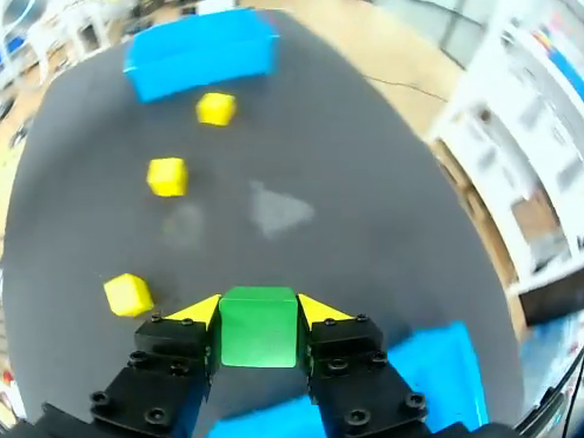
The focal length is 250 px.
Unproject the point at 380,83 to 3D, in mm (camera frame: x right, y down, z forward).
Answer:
(674, -979, 1544)

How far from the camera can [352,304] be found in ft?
0.754

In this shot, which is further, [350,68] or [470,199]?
[470,199]

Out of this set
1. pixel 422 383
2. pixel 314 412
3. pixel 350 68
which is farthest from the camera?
pixel 350 68

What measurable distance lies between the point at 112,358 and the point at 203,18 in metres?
0.557

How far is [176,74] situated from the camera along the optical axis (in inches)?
11.67

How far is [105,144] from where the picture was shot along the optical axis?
0.277m

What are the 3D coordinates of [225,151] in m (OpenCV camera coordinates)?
(-0.080, -0.082, 0.287)

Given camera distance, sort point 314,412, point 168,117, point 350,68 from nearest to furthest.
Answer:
1. point 314,412
2. point 168,117
3. point 350,68

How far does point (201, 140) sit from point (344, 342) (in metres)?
0.289

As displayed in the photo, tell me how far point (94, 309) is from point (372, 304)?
0.293 meters

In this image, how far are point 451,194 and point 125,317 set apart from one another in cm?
42.4

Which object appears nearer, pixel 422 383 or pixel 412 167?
pixel 422 383

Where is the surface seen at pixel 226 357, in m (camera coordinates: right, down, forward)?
(-0.025, 0.057, 0.088)

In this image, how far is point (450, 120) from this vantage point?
1184mm

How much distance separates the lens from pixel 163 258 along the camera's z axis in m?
0.228

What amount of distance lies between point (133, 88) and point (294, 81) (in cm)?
28.4

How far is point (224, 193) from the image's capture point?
265mm

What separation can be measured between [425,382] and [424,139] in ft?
4.945

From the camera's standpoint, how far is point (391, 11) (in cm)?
244.3

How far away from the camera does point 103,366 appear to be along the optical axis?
0.552 ft

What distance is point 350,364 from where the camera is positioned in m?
0.072

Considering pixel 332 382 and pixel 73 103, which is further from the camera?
pixel 73 103
